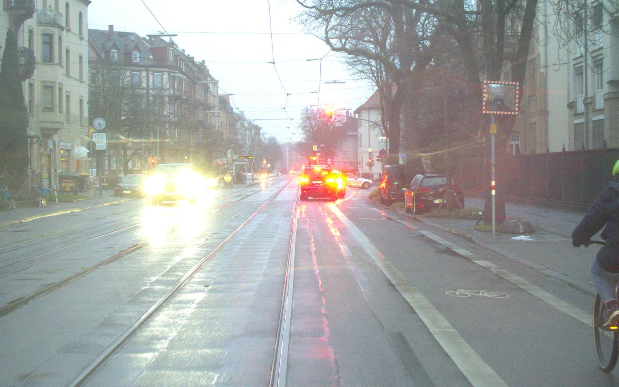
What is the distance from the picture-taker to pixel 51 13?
72.9m

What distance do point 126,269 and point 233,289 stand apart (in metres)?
3.54

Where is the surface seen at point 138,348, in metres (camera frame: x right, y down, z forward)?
(-1.47, 1.37, 9.61)

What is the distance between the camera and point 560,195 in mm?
39354

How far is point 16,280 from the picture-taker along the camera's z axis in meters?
15.4

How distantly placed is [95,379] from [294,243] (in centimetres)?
1433

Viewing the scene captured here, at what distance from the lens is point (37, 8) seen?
6638 cm

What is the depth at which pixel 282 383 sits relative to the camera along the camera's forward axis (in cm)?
807

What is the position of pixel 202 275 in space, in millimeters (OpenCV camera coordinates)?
(-1499, 1220, 15859)

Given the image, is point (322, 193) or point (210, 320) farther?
point (322, 193)

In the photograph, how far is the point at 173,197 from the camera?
51.4 metres

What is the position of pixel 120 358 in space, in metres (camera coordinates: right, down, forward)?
(-1.53, 1.37, 9.05)

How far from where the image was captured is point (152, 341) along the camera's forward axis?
32.6 ft

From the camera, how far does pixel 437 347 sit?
9557 millimetres

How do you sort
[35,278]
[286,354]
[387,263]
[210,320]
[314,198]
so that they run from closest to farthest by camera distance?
1. [286,354]
2. [210,320]
3. [35,278]
4. [387,263]
5. [314,198]

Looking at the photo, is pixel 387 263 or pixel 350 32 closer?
pixel 387 263

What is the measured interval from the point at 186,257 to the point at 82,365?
9927 mm

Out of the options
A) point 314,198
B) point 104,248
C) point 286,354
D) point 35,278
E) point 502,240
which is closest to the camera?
point 286,354

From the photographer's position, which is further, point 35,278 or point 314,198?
point 314,198

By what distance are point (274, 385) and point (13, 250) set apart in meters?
14.9

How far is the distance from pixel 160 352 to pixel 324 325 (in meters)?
2.11

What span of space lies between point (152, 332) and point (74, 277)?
5.78m

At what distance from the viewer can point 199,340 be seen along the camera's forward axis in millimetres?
9958
